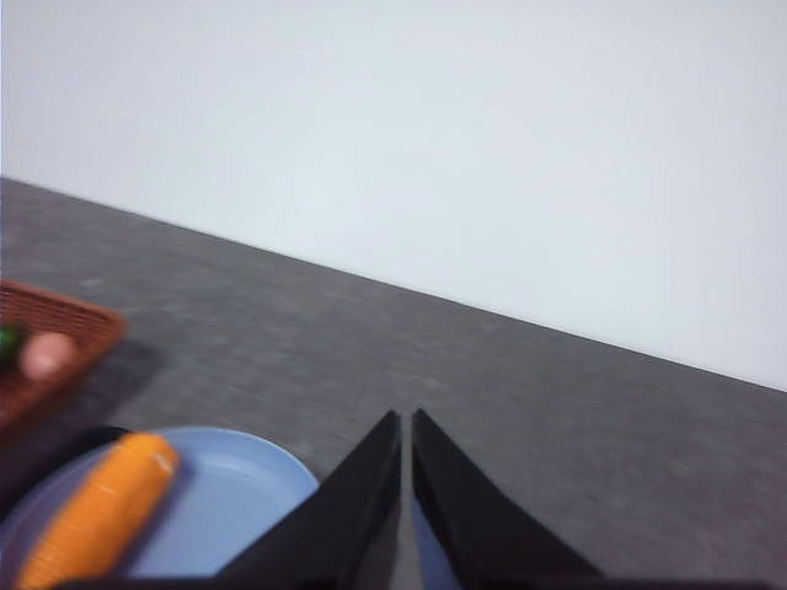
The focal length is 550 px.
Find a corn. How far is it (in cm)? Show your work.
Position in the image: (102, 507)
Opposite edges: (69, 497), (130, 545)
Apparent span = sqrt((130 - 69)**2 + (545 - 497)**2) = 78 px
Physical span ~ 4.8 cm
Depth = focal length * physical span / apparent span = 550 * 4.8 / 78 = 33.8 cm
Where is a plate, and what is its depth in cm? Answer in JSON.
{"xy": [235, 493], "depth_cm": 41.8}
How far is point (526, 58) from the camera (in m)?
0.620
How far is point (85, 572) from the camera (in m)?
0.317
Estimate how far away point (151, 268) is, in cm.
72.7
